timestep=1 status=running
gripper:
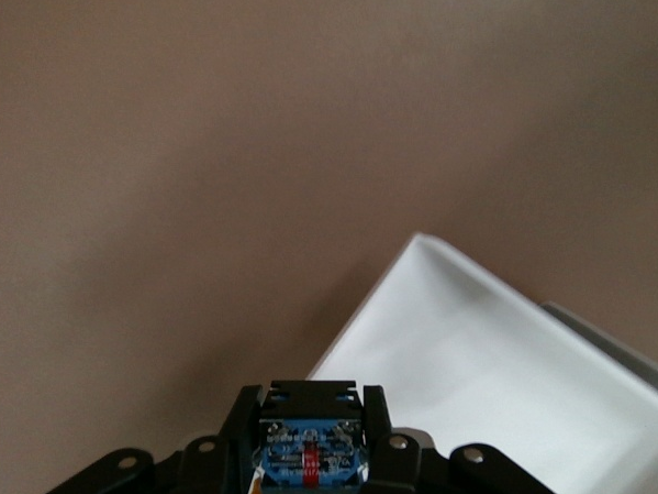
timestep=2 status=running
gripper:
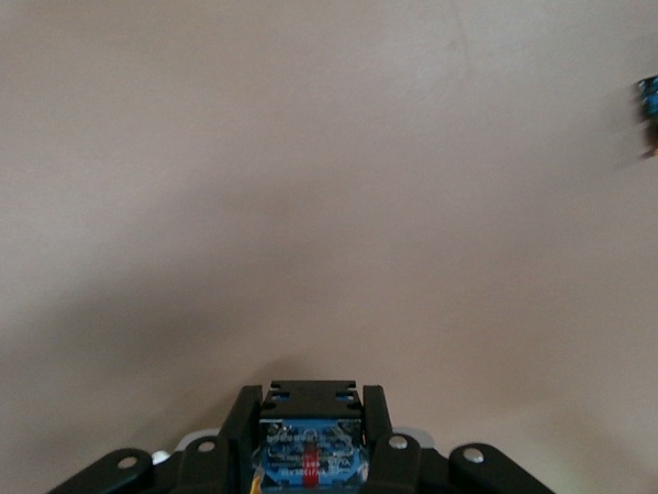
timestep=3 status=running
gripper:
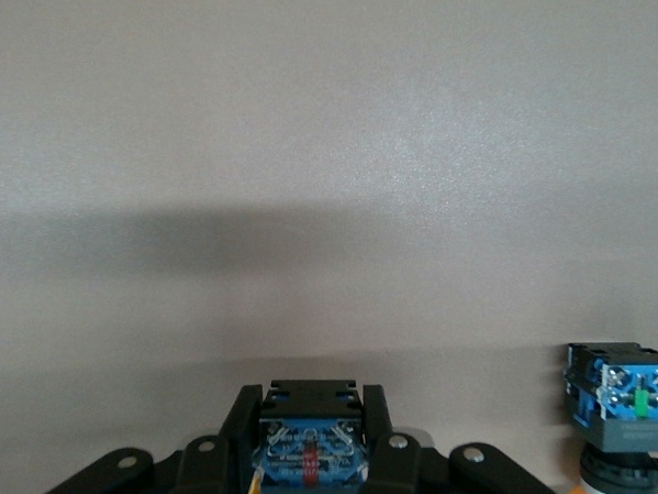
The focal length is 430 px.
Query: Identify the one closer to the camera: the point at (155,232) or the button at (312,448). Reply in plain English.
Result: The nearer to the camera, of the point at (155,232) and the button at (312,448), is the button at (312,448).
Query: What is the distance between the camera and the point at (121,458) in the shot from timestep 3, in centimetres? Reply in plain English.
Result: The distance from the camera to the point at (121,458) in the shot from timestep 3 is 10.8 cm.
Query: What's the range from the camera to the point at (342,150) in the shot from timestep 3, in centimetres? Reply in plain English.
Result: Relative to the camera, the point at (342,150) in the shot from timestep 3 sits at a depth of 18.3 cm.
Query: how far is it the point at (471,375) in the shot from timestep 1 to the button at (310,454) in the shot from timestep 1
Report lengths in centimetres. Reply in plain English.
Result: distance from the point at (471,375) in the shot from timestep 1 to the button at (310,454) in the shot from timestep 1 is roughly 14.2 cm
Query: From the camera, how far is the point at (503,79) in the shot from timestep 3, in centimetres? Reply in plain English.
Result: The scene depth at the point at (503,79) in the shot from timestep 3 is 17.9 cm.
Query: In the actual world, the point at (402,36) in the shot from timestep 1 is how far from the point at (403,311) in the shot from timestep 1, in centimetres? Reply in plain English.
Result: The 3D distance between the point at (402,36) in the shot from timestep 1 and the point at (403,311) in the shot from timestep 1 comes to 23.4 cm.
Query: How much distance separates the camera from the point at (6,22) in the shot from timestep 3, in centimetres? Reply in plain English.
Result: The camera is separated from the point at (6,22) in the shot from timestep 3 by 17.8 cm.
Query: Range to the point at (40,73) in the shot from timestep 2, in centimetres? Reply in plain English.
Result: Seen from the camera, the point at (40,73) in the shot from timestep 2 lies at a depth of 41.6 cm.
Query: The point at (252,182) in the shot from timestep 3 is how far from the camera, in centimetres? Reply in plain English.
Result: Judging by eye, the point at (252,182) in the shot from timestep 3 is 18.4 cm from the camera.
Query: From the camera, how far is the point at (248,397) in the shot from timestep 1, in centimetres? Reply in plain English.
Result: The camera sees the point at (248,397) in the shot from timestep 1 at a depth of 14.9 cm.
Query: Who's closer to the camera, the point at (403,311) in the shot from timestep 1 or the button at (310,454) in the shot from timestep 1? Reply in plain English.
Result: Of the point at (403,311) in the shot from timestep 1 and the button at (310,454) in the shot from timestep 1, the shallower in depth is the button at (310,454) in the shot from timestep 1.
